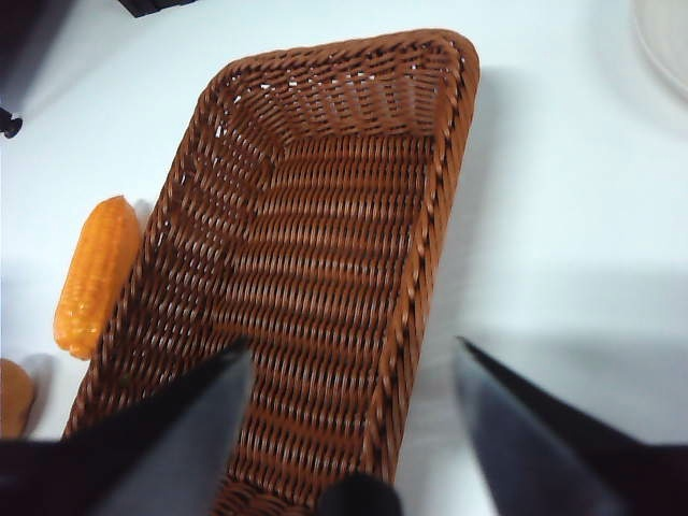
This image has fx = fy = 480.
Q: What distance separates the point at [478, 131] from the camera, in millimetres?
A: About 320 millimetres from the camera.
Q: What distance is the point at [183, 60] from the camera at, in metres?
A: Roughly 0.499 metres.
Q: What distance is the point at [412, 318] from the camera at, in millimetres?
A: 219 millimetres, roughly.
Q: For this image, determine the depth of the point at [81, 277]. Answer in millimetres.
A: The point at [81, 277] sits about 351 millimetres away.
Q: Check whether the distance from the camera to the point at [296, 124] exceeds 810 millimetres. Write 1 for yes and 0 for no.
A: 0
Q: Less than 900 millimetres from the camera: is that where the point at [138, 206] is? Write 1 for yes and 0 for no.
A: 1
